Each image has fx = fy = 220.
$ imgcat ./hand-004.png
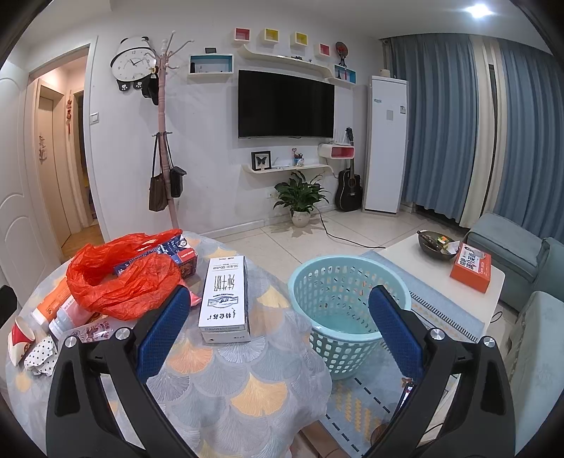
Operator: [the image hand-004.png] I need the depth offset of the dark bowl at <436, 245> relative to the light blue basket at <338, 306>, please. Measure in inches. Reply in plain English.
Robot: Taking the light blue basket at <338, 306> as the reference, the dark bowl at <436, 245> is farther away by 13.0 inches.
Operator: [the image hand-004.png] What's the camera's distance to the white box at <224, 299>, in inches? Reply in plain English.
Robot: The white box at <224, 299> lies at roughly 9.5 inches from the camera.
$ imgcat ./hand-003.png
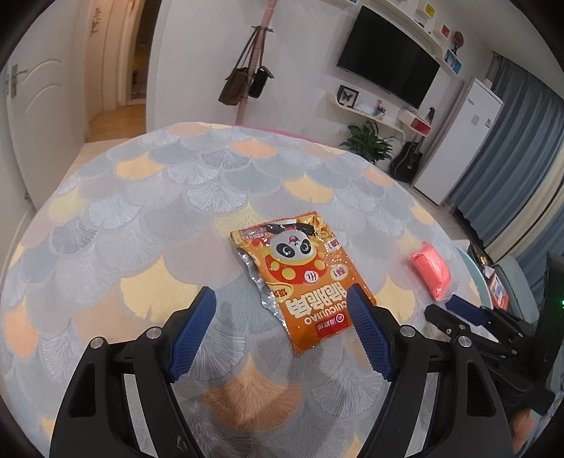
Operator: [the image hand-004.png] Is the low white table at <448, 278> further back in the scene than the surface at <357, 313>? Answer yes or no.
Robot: Yes
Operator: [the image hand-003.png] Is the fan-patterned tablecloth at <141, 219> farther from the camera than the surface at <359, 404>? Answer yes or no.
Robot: Yes
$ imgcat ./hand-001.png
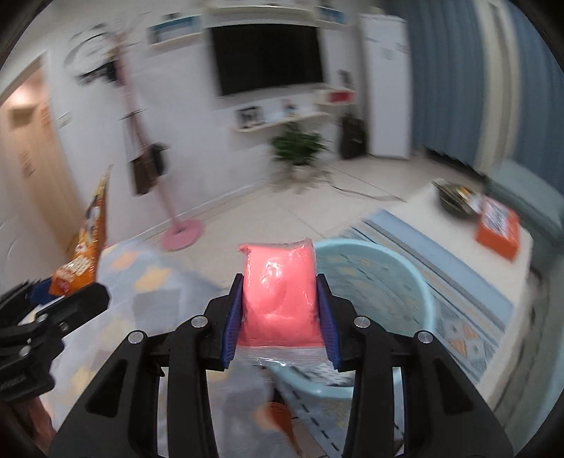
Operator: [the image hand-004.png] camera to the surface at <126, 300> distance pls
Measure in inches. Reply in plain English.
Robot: The surface at <126, 300> sits 7.6 inches from the camera.
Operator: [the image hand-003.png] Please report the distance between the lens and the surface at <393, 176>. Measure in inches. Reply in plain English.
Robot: The surface at <393, 176> sits 88.9 inches from the camera.
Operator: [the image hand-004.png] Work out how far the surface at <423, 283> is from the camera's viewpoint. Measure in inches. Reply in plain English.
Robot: The camera is separated from the surface at <423, 283> by 30.1 inches.
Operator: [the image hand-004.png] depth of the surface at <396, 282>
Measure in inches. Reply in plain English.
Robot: Along the camera's viewing axis, the surface at <396, 282> is 17.1 inches out.
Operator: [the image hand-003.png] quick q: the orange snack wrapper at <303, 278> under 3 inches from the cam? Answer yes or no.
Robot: No
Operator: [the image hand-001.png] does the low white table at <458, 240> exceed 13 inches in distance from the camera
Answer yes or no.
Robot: Yes
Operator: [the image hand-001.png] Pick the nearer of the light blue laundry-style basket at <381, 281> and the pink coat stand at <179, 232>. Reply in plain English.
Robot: Looking at the light blue laundry-style basket at <381, 281> and the pink coat stand at <179, 232>, the camera sits closer to the light blue laundry-style basket.
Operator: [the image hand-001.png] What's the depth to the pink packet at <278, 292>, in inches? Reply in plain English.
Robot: Along the camera's viewing axis, the pink packet at <278, 292> is 3.7 inches out.
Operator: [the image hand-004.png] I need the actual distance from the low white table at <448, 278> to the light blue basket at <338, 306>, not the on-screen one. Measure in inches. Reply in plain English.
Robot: A straight line from the low white table at <448, 278> to the light blue basket at <338, 306> would be 25.2 inches long.
